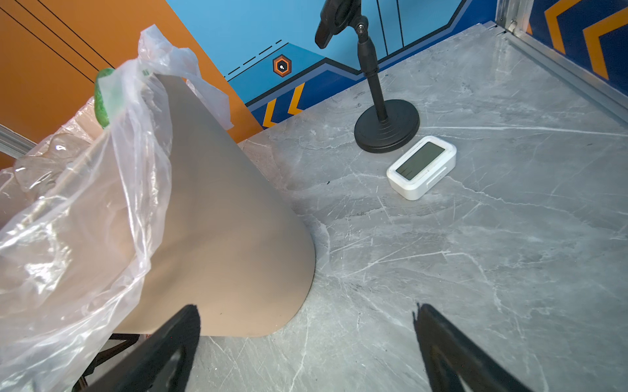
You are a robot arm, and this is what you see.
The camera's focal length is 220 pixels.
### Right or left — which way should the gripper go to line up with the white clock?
Right.

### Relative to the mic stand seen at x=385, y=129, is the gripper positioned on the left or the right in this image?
Left.

